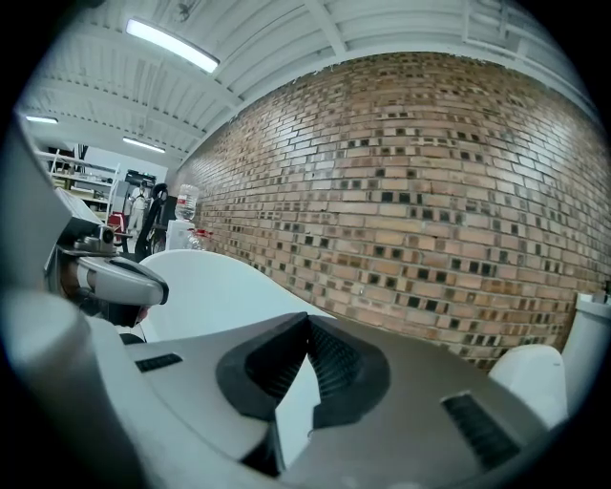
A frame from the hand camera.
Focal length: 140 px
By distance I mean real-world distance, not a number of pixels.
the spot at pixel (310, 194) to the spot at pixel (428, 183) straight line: 22.4 in
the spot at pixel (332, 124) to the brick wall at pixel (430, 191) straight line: 26.2 in
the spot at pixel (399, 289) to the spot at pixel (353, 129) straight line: 33.0 in
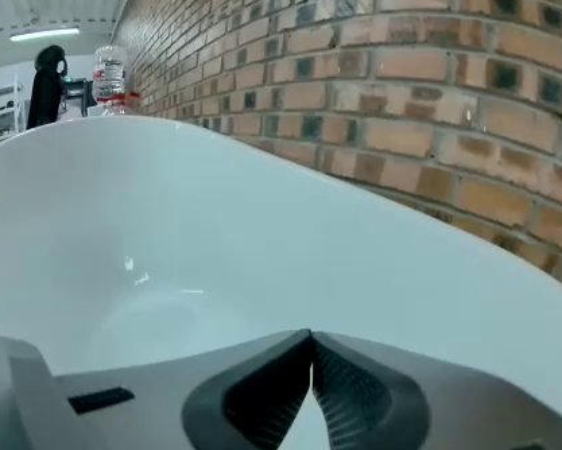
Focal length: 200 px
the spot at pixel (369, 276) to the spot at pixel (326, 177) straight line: 7.3 in
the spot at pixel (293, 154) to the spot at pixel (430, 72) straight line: 11.5 in
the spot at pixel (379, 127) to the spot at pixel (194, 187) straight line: 19.3 in
